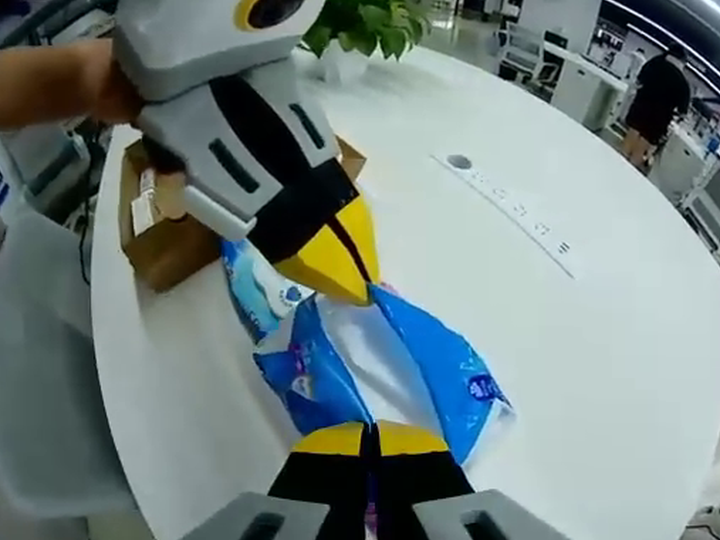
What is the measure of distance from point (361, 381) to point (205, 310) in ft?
0.751

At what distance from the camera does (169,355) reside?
0.862 feet

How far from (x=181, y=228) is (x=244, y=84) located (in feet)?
0.709

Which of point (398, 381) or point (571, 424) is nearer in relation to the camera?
point (398, 381)

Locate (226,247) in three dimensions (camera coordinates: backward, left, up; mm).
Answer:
(-290, 139, 25)

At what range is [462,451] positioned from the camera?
11.0 centimetres

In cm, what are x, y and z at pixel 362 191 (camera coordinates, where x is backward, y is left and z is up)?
(-39.9, -0.3, 10.8)

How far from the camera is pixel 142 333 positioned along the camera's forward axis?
10.89 inches

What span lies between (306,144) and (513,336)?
0.266 m

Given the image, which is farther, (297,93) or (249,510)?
(297,93)

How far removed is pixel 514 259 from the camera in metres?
0.332

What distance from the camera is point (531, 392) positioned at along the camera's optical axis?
238 mm

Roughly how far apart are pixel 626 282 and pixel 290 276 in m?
0.466

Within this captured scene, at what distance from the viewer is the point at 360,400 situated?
11.9 cm

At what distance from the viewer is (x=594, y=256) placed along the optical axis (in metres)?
0.339

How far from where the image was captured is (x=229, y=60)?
84mm

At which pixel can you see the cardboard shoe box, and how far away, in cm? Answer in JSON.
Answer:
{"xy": [164, 232], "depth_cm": 25.9}

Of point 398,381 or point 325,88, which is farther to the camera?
point 325,88
